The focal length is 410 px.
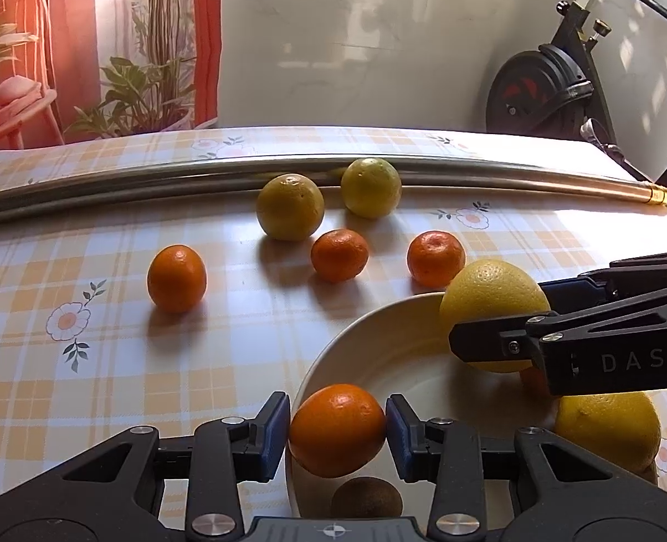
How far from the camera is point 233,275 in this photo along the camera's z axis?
0.261 m

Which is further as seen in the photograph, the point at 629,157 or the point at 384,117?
the point at 384,117

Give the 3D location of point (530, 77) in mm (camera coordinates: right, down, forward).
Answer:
(643, -650, 1153)

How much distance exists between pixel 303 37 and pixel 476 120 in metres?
0.771

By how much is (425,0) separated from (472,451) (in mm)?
1506

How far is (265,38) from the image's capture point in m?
1.173

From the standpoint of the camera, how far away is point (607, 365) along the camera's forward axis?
4.00 inches

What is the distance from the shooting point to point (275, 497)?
0.530 feet

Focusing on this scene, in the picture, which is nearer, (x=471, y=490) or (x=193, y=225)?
(x=471, y=490)

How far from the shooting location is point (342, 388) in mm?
140

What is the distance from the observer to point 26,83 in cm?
57.2

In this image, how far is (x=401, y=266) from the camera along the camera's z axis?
286mm

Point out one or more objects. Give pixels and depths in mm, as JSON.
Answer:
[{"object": "counter", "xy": [11, 373], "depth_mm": 181}, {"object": "white bowl", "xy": [343, 351], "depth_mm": 196}, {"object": "long metal pole", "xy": [122, 190], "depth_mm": 294}, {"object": "brown kiwi", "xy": [367, 496], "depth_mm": 146}, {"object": "big yellow-green fruit", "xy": [291, 207], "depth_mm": 264}, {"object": "orange", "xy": [338, 429], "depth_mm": 126}]

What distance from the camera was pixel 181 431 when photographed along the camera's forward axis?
0.588 ft

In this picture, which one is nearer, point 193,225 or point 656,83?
point 193,225

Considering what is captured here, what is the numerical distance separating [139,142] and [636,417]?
474 millimetres

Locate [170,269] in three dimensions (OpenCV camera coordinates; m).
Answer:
(-0.090, -0.002, 0.218)

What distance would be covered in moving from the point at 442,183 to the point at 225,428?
1.051 feet
